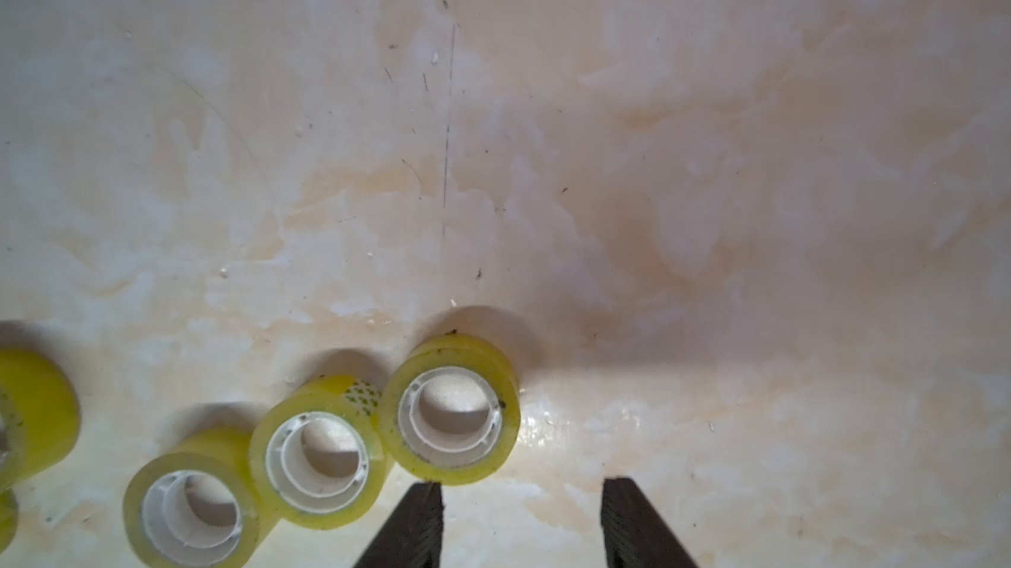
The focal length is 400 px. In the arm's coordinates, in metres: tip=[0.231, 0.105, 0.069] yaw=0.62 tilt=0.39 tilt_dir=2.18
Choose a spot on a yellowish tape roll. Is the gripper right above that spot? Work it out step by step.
Yellowish tape roll: pixel (451, 448)
Where the gripper would land: (515, 427)
Gap right in the image ≈ -0.024 m
Gap up in the image ≈ -0.009 m
Image right, in the arm's axes = (cos(yaw), sin(yaw)) = (cos(0.62), sin(0.62)) = (0.814, 0.581)
Image up, in the arm's axes = (-sin(yaw), cos(yaw)) = (-0.581, 0.814)
Move = gap right × image right + gap up × image up = -0.024 × (0.814, 0.581) + (-0.009) × (-0.581, 0.814) = (-0.014, -0.021) m
Target = tip + move = (0.231, 0.105) + (-0.014, -0.021) = (0.217, 0.084) m
Distance to move = √((-0.014)² + (-0.021)²) = 0.025 m
Lined up (within 0.02 m)? 0.025 ≥ 0.02, so no
